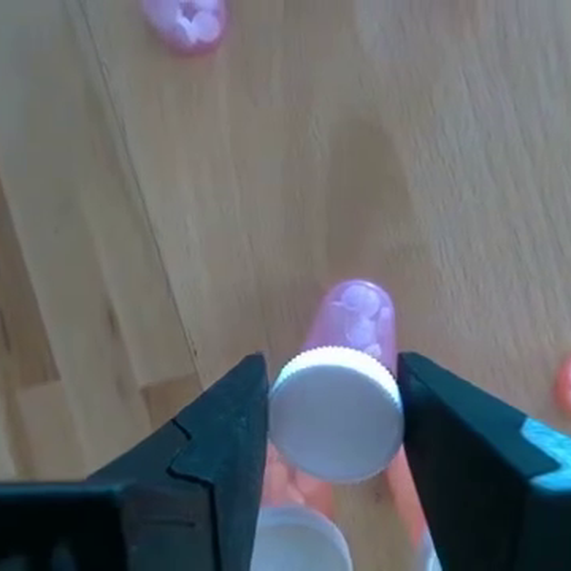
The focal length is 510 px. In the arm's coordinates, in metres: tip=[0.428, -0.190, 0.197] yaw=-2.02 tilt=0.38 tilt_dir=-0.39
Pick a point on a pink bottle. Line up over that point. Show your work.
Pink bottle: at (332, 403)
Spot straight below the gripper: (340, 373)
Gap right in the image ≈ -0.003 m
Gap up in the image ≈ -0.004 m
Image right, in the arm's axes = (cos(yaw), sin(yaw)) = (cos(-2.02), sin(-2.02)) = (-0.434, -0.901)
Image up, in the arm's axes = (-sin(yaw), cos(yaw)) = (0.901, -0.434)
Move = gap right × image right + gap up × image up = -0.003 × (-0.434, -0.901) + (-0.004) × (0.901, -0.434) = (-0.002, 0.004) m
New position = tip + move = (0.428, -0.190) + (-0.002, 0.004) = (0.426, -0.186) m
Length of the move = √((-0.002)² + 0.004²) = 0.004 m
Already lined up (within 0.02 m)? 0.004 < 0.02, so yes
